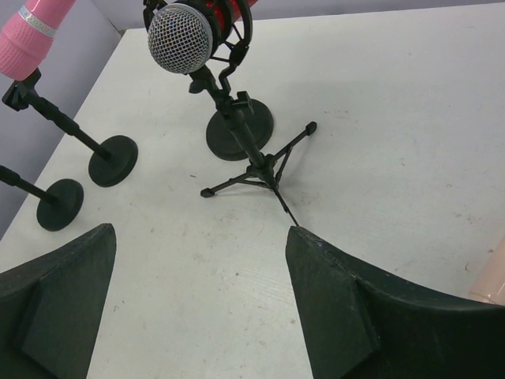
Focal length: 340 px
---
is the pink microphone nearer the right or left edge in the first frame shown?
left

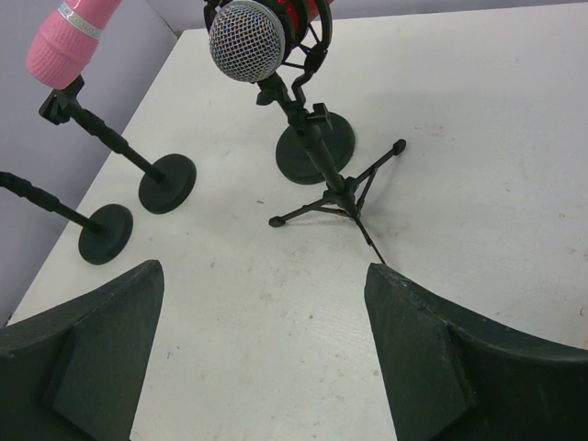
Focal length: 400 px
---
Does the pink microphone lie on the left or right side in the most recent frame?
left

